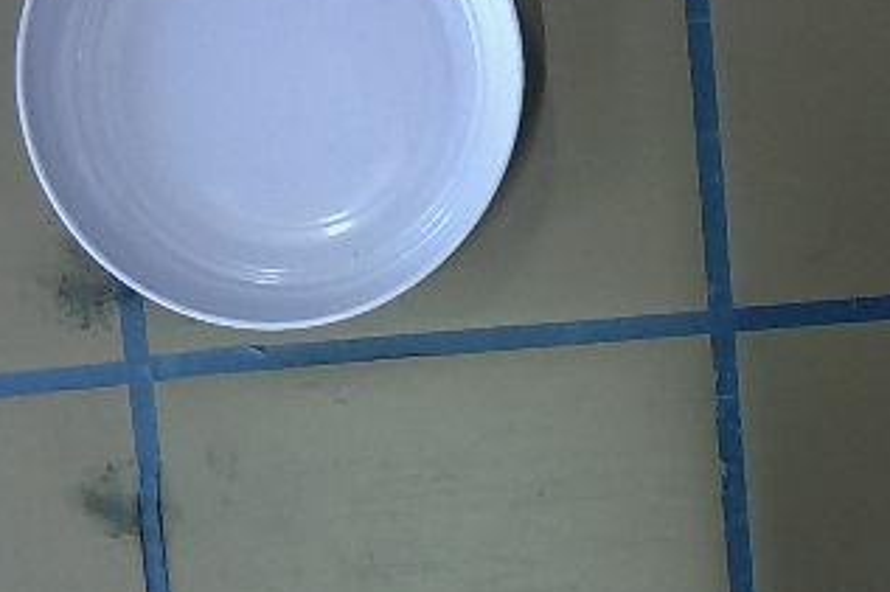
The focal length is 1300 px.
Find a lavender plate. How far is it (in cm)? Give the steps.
Location: (276, 71)
Endpoints: (15, 72), (526, 72)
Span in pixels = 526 − 15 = 511 px
Physical span ≈ 19.9 cm
Distance = focal length × physical span ÷ span in pixels = 1300 × 19.9 ÷ 511 = 50.6 cm
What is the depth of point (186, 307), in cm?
50.7
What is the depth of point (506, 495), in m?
0.531
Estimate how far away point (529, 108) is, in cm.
52.4
